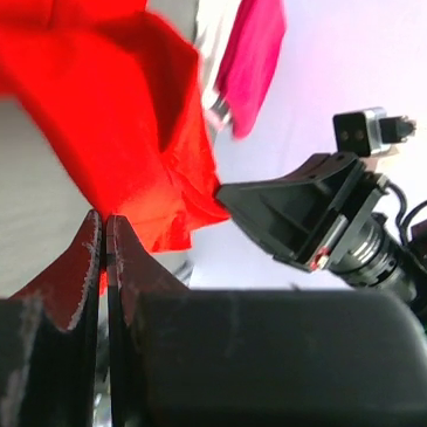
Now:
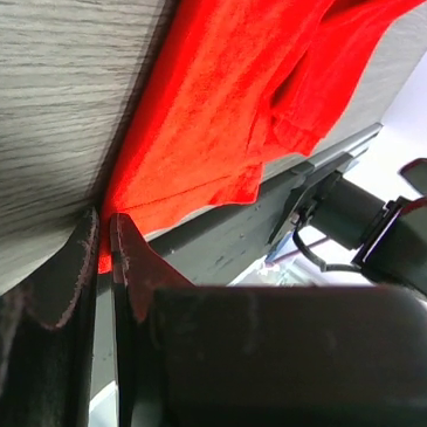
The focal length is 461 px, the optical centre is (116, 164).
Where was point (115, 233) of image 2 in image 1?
on the gripper
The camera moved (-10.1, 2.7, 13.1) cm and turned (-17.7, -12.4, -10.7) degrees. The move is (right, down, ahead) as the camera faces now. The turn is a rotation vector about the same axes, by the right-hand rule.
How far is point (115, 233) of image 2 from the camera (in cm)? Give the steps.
Same point in image 1: it moves with the camera, so can't triangulate
Estimated depth ≈ 12.3 cm
